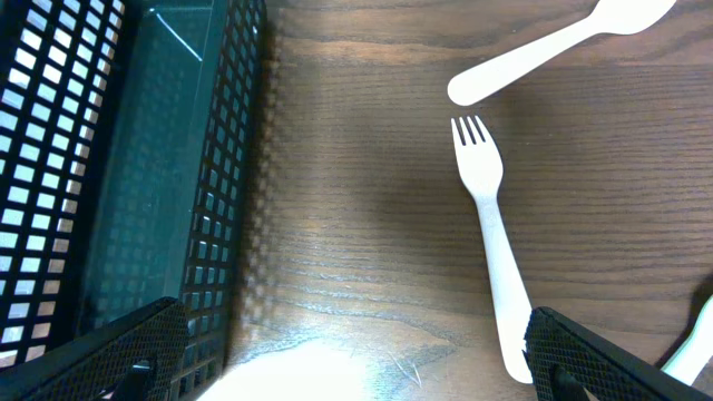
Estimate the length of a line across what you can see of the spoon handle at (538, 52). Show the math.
Real span ≈ 10.8 cm
Opposite edges: (450, 96), (594, 25)
Apparent span = sqrt((594 - 450)^2 + (96 - 25)^2) = 161 px
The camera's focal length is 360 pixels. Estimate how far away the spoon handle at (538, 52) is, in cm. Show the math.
Depth = focal length * real span / apparent span = 360 * 10.8 / 161 = 24.1 cm
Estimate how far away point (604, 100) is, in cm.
22.7
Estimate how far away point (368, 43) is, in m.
0.254
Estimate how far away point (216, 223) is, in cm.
19.1
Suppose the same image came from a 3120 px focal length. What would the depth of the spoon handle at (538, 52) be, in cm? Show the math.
Depth = focal length * real span / apparent span = 3120 * 10.8 / 161 = 209.3 cm
